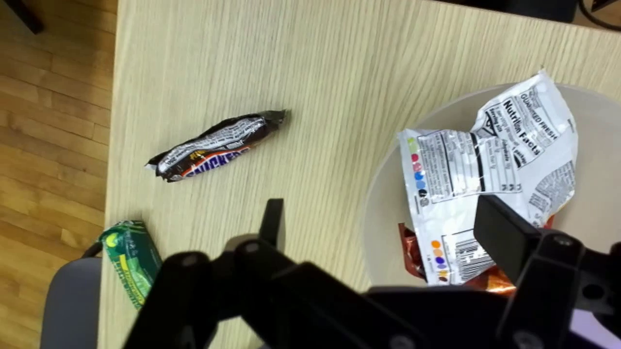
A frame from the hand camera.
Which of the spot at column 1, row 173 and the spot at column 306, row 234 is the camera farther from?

spot at column 1, row 173

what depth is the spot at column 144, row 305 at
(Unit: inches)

3.6

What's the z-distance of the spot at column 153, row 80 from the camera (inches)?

13.7

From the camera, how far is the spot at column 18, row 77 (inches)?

43.2

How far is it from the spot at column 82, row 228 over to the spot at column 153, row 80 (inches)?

43.0

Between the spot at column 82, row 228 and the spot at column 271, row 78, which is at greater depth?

spot at column 82, row 228

